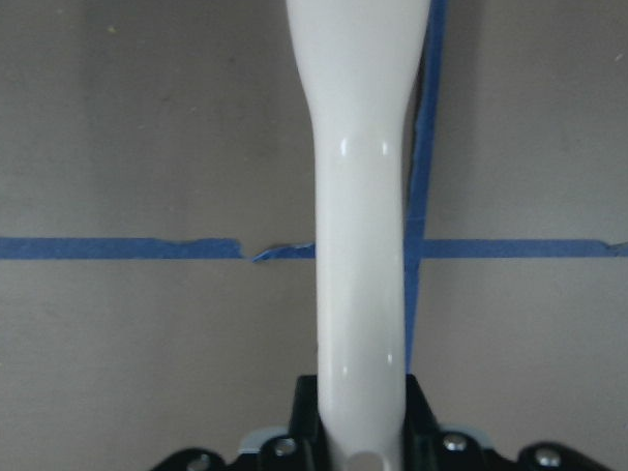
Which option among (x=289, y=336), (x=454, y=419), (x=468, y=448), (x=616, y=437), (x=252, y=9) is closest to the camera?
(x=468, y=448)

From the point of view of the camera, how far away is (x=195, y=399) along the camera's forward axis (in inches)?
9.61

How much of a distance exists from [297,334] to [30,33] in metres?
0.174

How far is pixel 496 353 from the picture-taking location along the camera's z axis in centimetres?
26.0

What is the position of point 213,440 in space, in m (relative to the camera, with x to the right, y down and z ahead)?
(-0.053, 0.107, 0.253)

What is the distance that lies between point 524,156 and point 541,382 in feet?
0.431

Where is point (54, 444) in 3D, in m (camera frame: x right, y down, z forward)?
(-0.130, 0.104, 0.241)

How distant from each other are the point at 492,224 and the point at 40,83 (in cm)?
21.1

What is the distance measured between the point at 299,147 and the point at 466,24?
88 millimetres

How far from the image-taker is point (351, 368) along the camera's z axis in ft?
0.414

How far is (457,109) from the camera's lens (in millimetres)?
214

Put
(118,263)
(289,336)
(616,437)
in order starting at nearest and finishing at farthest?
(118,263) → (289,336) → (616,437)

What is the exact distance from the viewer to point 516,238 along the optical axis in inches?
9.50

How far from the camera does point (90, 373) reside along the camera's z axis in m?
0.233

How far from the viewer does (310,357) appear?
247 millimetres

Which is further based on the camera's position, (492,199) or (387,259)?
(492,199)

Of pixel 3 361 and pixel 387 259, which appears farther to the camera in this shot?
pixel 3 361

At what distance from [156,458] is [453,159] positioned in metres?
0.212

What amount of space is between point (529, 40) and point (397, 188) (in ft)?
0.426

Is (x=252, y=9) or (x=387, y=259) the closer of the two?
(x=387, y=259)

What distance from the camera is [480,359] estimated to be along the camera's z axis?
0.260 meters

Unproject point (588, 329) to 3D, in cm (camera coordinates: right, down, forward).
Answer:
(15.2, 5.2, 26.5)

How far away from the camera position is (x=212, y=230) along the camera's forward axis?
221mm
